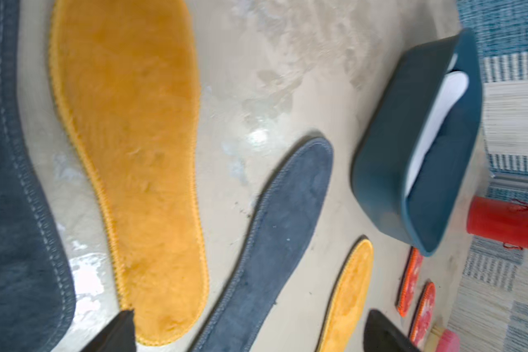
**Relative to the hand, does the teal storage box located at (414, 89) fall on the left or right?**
right

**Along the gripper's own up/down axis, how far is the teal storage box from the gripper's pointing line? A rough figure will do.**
2 centimetres up

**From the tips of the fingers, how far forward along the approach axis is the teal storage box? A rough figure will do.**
about 25 centimetres

